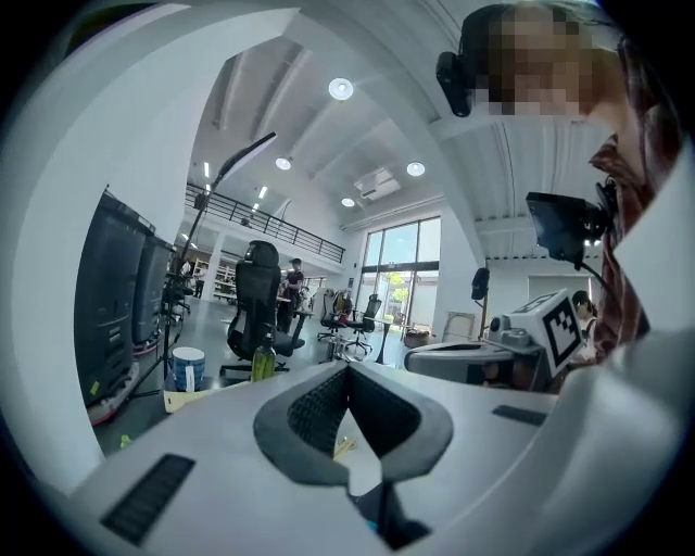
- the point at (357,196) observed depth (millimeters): 6615
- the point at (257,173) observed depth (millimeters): 5132
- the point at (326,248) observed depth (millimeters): 7147
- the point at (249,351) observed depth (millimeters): 987
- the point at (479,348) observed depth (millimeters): 150
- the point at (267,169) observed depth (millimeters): 5191
